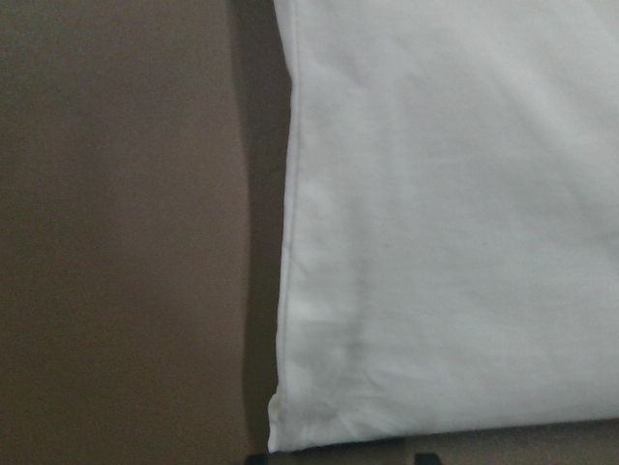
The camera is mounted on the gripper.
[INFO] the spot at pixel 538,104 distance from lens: 161 mm
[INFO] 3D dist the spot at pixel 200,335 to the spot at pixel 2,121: 106 mm
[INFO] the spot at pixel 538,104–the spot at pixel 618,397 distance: 108 mm
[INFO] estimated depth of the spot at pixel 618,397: 159 mm
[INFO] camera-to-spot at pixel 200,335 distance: 159 mm
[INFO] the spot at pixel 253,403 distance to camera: 157 mm
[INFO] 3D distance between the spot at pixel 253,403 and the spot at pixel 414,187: 95 mm
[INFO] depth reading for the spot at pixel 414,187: 160 mm
